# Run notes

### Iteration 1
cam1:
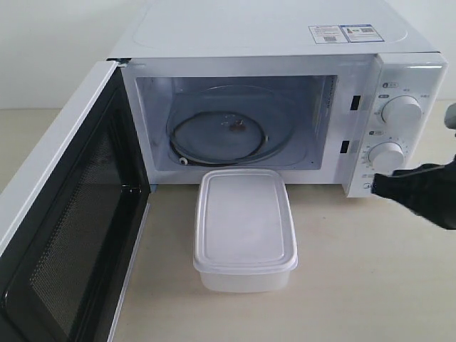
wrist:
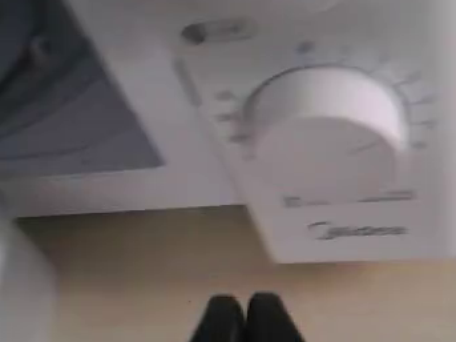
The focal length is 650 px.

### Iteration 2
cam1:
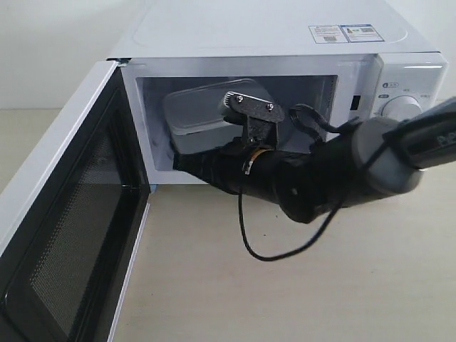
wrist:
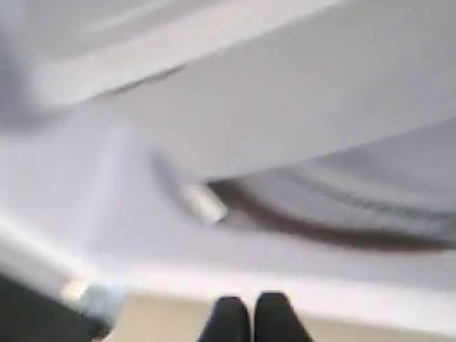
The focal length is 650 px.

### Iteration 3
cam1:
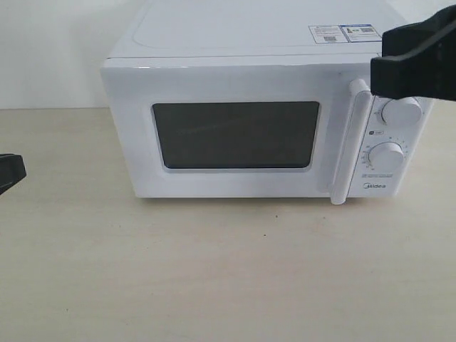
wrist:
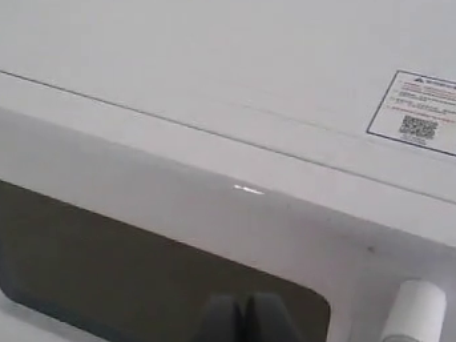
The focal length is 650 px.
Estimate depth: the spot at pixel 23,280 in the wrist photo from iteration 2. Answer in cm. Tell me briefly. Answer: Looks like 21.2 cm.
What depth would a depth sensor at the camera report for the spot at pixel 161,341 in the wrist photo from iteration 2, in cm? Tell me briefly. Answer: Maybe 25.2 cm.
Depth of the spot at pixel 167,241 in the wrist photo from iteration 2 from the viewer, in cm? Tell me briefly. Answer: The depth is 21.6 cm.
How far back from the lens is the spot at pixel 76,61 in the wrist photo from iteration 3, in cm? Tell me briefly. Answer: It's roughly 37.7 cm from the lens.
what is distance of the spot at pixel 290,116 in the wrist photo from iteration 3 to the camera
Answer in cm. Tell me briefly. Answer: About 32.5 cm.
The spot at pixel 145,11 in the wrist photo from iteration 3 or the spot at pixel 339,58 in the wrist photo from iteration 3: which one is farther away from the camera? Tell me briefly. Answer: The spot at pixel 145,11 in the wrist photo from iteration 3 sits farther back.
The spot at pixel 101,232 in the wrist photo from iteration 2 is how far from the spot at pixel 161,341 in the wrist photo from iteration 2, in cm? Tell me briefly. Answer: Somewhere around 5.5 cm.
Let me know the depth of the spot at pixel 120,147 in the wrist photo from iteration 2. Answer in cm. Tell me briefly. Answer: Close to 24.7 cm.
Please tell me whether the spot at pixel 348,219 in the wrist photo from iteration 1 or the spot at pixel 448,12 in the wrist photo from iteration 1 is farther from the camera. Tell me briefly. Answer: That's the spot at pixel 348,219 in the wrist photo from iteration 1.
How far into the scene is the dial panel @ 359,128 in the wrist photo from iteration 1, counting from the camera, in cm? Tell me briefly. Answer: 17.4 cm or so.
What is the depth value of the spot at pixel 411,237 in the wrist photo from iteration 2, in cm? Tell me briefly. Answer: 17.6 cm from the camera.
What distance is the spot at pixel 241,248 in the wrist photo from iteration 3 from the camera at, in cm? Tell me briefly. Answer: The spot at pixel 241,248 in the wrist photo from iteration 3 sits about 30.8 cm away.
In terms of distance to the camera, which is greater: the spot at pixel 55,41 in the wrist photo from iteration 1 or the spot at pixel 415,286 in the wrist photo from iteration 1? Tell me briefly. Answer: The spot at pixel 55,41 in the wrist photo from iteration 1.
